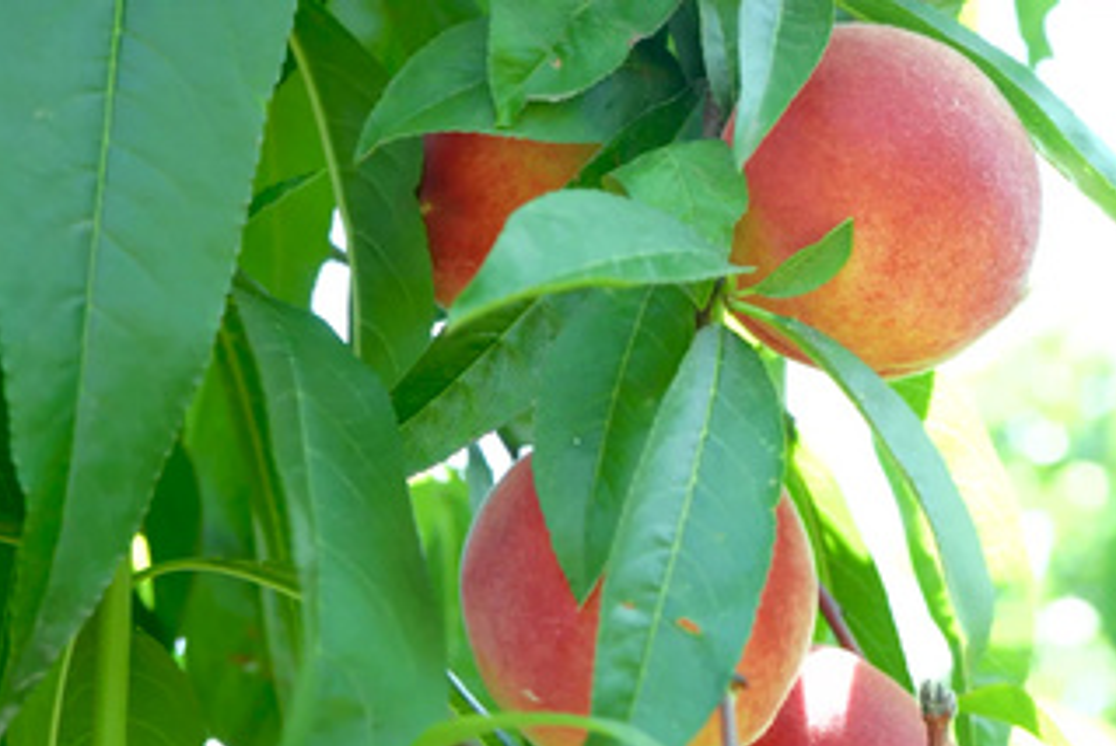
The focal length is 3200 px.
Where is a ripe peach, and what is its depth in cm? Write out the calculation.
Position in the image: (568, 628)
Edge pixels: (463, 597), (802, 653)
Size in pixels = sqrt((802 - 463)^2 + (653 - 597)^2) = 344 px
Real size: about 7.2 cm
Depth = focal length * real size / size in pixels = 3200 * 7.2 / 344 = 67.0 cm
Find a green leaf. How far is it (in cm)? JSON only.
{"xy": [680, 576], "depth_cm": 57.0}
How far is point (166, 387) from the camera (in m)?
0.571
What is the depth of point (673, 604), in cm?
56.5
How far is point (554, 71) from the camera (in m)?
0.635
